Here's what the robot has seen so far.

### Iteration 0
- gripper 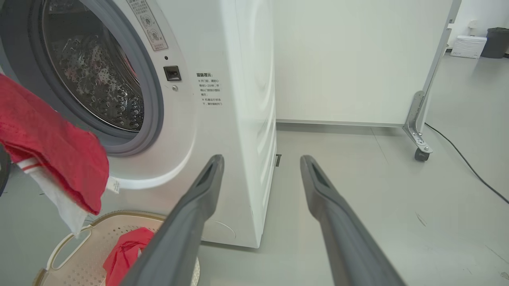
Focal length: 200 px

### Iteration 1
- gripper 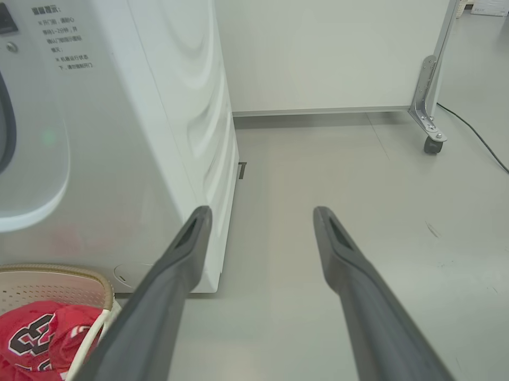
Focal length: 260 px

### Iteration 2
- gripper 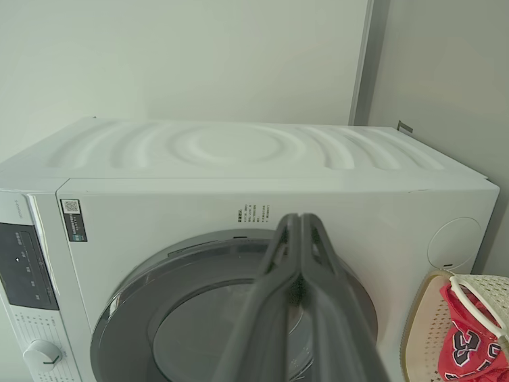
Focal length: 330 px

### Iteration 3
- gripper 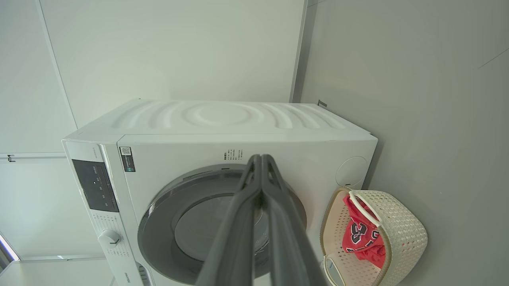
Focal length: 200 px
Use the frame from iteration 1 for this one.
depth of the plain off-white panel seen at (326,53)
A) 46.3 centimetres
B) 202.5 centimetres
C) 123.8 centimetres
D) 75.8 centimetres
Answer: D)
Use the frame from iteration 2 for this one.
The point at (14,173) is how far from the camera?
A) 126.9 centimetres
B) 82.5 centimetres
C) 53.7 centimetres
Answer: C)
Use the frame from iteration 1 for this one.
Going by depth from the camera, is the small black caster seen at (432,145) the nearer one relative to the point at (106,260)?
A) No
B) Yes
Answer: A)
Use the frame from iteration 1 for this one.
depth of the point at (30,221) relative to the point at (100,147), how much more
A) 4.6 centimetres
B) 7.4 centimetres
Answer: B)
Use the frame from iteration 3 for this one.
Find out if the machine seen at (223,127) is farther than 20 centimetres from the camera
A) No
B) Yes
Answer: B)
